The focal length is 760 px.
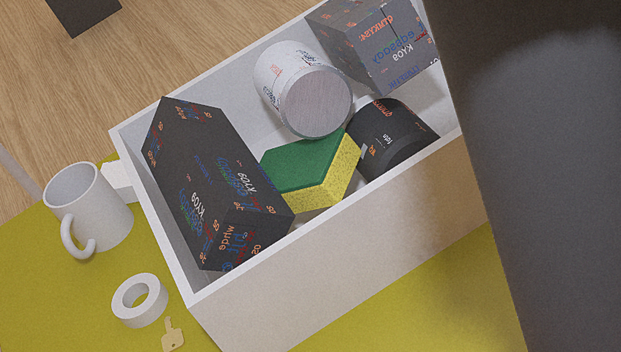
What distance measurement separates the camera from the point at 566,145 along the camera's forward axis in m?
0.23

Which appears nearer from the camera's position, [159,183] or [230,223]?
[230,223]

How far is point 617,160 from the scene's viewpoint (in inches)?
9.51

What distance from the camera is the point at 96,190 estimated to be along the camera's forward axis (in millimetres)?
860

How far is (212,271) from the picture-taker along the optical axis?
0.81 meters

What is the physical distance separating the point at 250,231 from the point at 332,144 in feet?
0.40

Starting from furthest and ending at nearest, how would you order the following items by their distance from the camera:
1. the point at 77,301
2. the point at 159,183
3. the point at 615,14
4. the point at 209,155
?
the point at 77,301 > the point at 159,183 > the point at 209,155 > the point at 615,14

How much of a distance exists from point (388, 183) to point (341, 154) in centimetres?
9.3

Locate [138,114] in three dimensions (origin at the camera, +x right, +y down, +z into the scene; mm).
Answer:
(-193, -69, 854)

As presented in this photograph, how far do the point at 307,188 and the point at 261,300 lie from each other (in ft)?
0.39

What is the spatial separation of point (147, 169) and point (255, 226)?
26.5cm

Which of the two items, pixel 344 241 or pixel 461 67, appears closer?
pixel 461 67

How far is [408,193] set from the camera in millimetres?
669

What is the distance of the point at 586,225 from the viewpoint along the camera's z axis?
257 mm

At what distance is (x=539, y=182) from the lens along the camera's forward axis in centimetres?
24.4

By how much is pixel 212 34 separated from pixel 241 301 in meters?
1.80

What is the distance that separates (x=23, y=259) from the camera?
0.95 m

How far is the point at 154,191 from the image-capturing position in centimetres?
82.7

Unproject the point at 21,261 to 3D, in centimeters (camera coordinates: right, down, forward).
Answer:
(-35.8, 10.6, 94.4)

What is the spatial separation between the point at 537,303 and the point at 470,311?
385 mm

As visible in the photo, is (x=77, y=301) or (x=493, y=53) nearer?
(x=493, y=53)

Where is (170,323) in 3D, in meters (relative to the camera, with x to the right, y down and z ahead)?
(-0.145, 0.152, 0.787)

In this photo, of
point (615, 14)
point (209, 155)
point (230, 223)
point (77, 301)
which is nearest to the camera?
point (615, 14)
